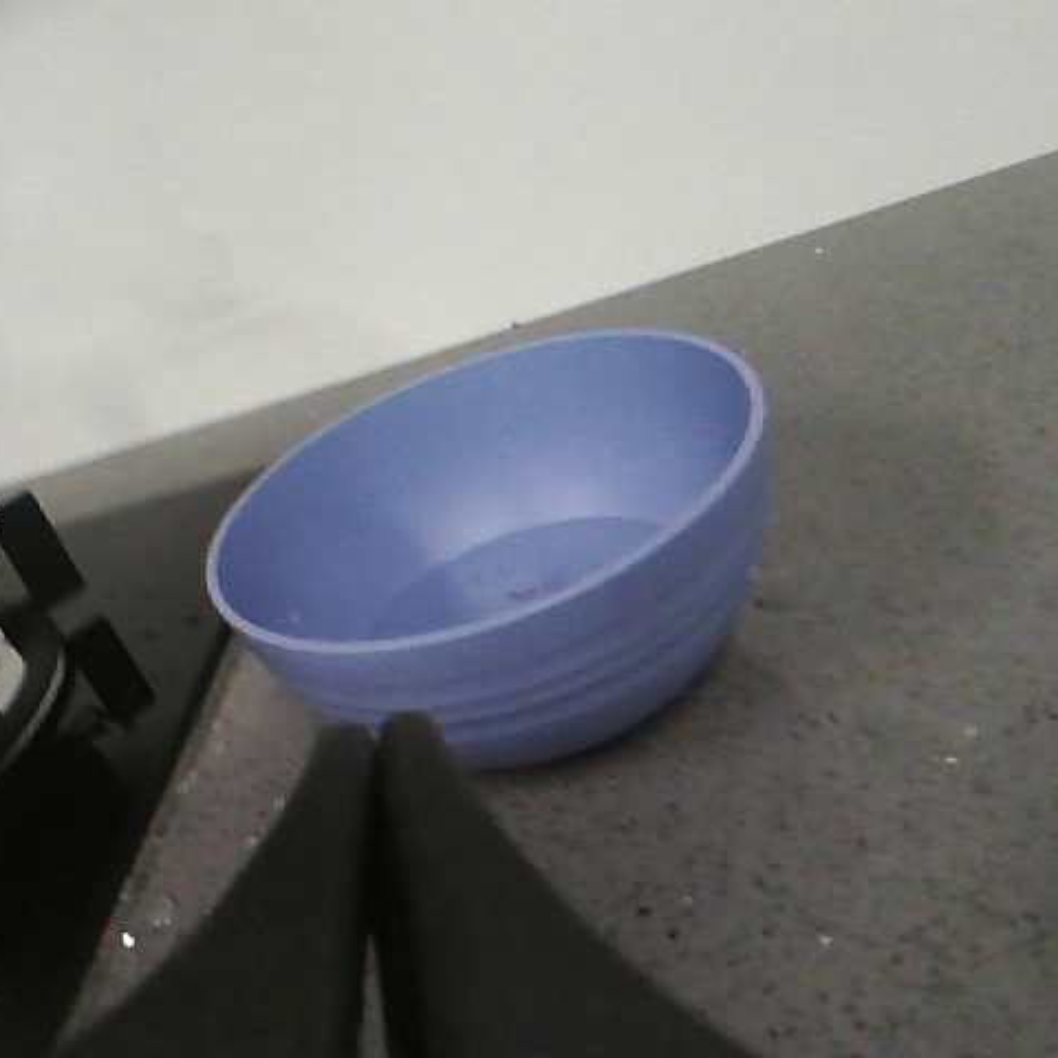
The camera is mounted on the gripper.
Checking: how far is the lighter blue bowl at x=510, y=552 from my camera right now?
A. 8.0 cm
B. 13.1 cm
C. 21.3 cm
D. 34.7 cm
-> D. 34.7 cm
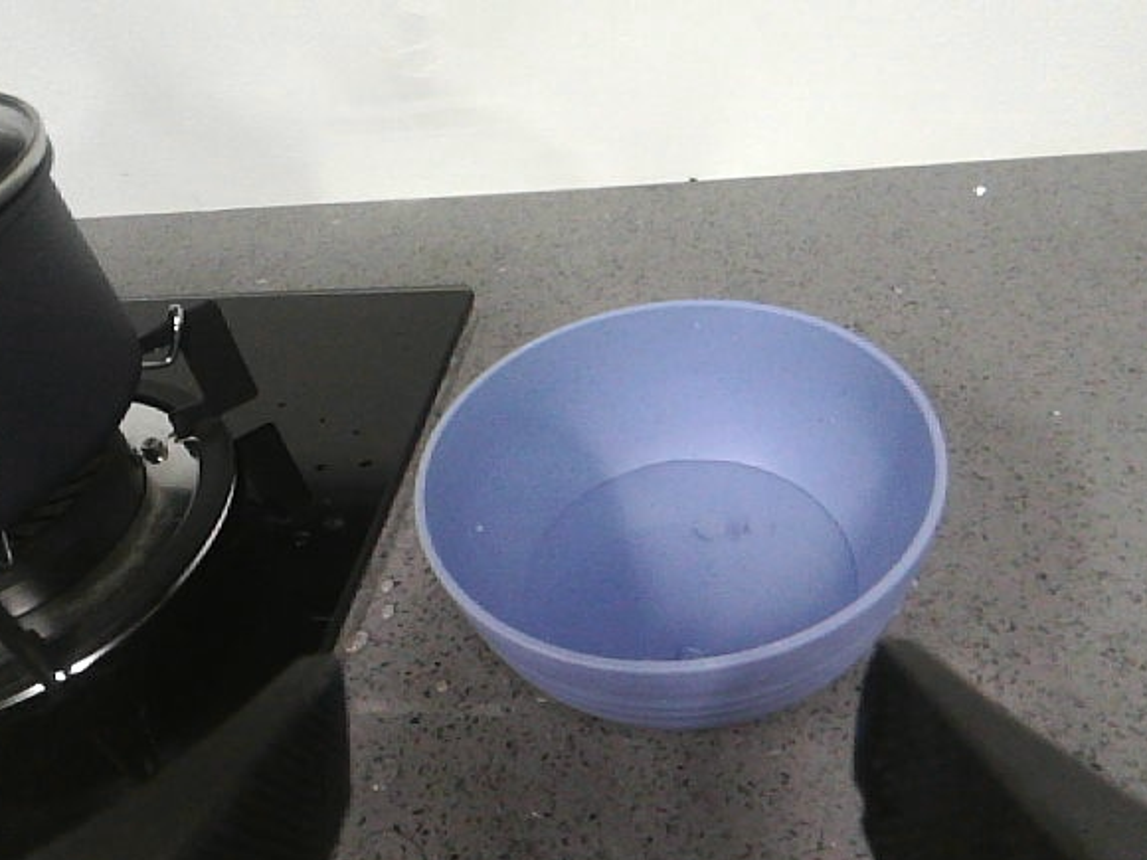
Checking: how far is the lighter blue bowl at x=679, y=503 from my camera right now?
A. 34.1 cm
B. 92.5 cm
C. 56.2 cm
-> A. 34.1 cm
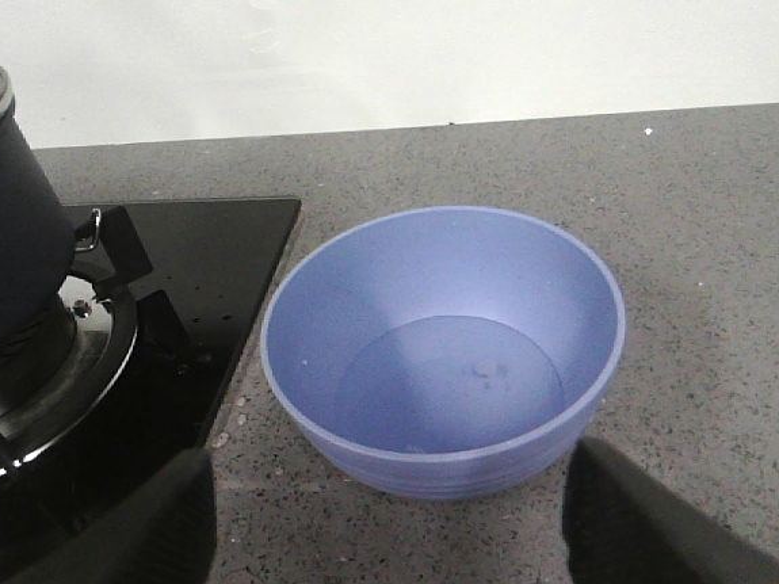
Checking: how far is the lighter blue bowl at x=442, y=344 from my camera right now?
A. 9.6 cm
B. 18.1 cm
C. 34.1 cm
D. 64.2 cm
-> C. 34.1 cm
